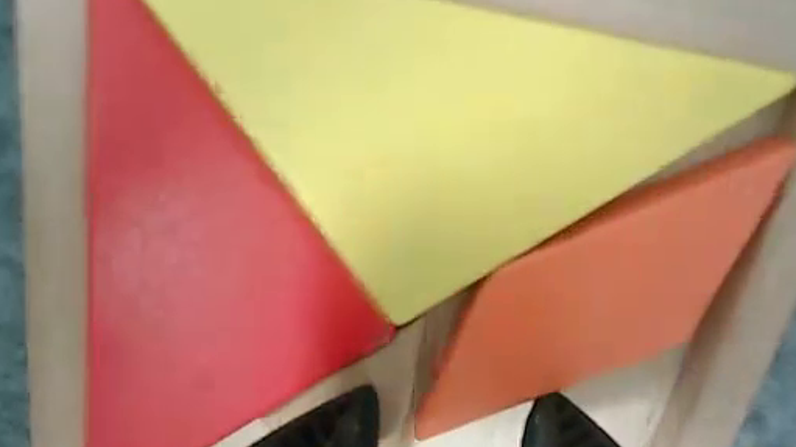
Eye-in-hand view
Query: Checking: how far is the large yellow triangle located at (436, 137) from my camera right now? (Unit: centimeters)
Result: About 12.4 centimeters from the camera.
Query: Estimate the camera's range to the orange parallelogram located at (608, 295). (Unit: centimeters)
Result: Close to 13.2 centimeters.
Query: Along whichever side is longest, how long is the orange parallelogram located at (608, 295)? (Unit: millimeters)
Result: Roughly 77 millimeters.
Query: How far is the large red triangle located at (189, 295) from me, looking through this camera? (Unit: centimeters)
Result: Close to 14.3 centimeters.
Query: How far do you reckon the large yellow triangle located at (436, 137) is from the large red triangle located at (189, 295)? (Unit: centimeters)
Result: ~5.9 centimeters
